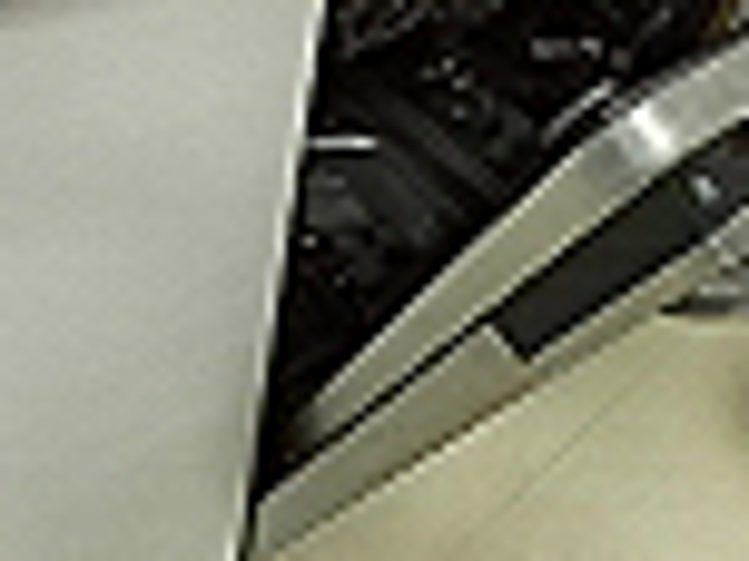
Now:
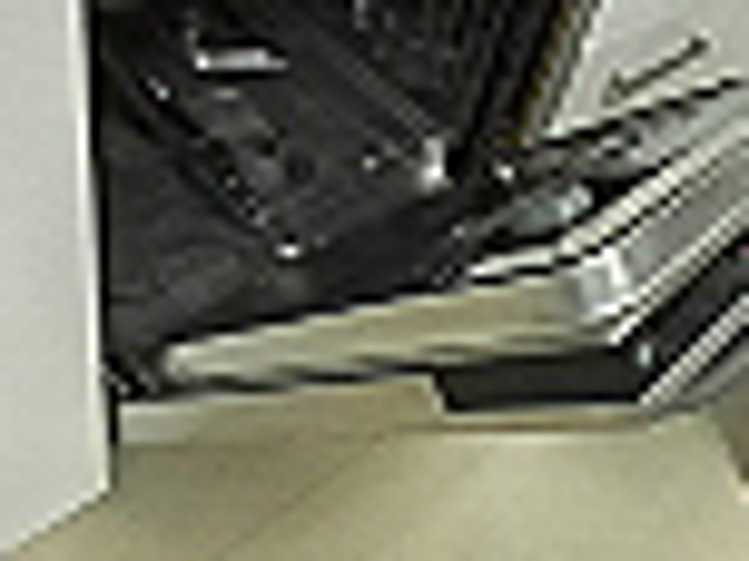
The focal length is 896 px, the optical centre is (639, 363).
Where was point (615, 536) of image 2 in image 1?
out of view
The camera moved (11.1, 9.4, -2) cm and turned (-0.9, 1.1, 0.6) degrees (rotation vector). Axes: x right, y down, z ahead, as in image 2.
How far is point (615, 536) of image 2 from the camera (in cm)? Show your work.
Match in image 1: out of view, so can't triangulate
Estimated depth ≈ 124.5 cm
